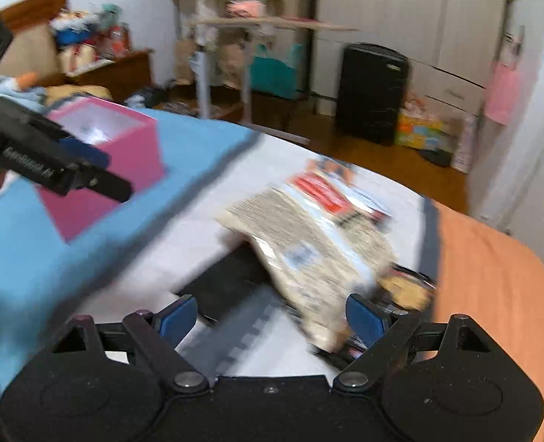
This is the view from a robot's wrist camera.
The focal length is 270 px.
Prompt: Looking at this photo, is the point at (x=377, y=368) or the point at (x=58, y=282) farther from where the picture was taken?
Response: It's the point at (x=58, y=282).

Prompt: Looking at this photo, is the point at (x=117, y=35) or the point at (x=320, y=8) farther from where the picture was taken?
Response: It's the point at (x=320, y=8).

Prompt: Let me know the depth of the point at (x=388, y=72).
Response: 1157 mm from the camera.

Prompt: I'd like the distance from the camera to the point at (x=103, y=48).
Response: 1065 mm from the camera.

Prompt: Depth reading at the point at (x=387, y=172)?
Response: 1259 mm, roughly.

